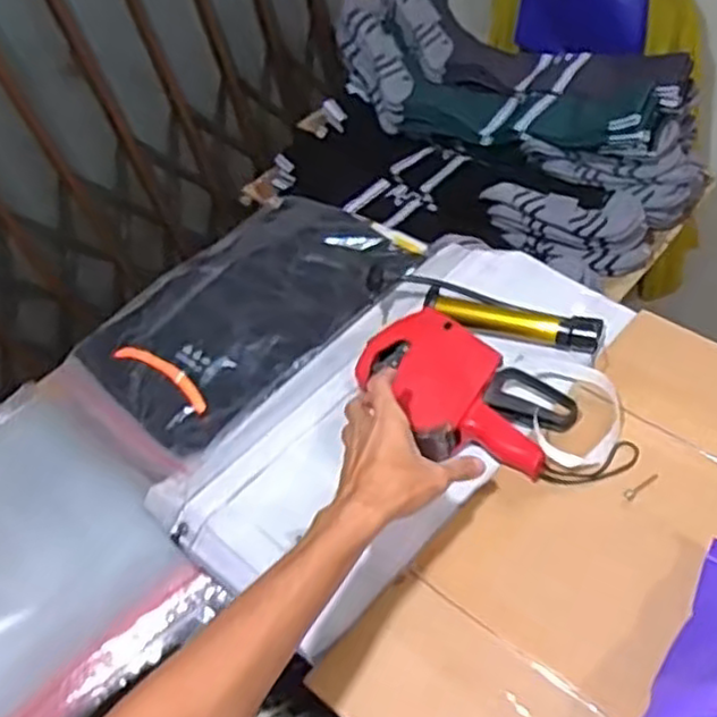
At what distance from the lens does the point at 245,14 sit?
2009 mm

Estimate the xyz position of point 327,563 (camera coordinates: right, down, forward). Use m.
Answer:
(-0.018, 0.145, 0.531)

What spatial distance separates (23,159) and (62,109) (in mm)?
134

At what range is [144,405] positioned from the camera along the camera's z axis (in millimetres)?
889

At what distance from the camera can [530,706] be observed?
0.56 metres

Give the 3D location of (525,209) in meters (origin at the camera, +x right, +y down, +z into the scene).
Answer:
(0.228, -0.189, 1.022)

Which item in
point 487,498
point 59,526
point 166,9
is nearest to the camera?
point 487,498

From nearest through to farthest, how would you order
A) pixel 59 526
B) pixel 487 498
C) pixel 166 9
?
pixel 487 498, pixel 59 526, pixel 166 9

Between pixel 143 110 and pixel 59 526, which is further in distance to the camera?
pixel 143 110

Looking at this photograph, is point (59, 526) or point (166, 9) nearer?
point (59, 526)

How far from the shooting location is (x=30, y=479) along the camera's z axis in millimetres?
934

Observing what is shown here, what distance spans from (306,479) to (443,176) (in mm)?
586

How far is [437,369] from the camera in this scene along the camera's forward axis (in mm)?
758

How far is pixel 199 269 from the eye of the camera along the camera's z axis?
101.8 centimetres

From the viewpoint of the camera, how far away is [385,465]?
0.59 meters

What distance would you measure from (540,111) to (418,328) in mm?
436

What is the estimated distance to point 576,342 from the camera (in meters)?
0.78

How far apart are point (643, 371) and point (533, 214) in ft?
1.14

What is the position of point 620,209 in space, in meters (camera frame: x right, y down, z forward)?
(0.349, -0.190, 0.999)

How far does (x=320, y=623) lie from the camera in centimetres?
64.8

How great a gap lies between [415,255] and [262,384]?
25.2cm

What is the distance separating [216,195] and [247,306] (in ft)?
4.22
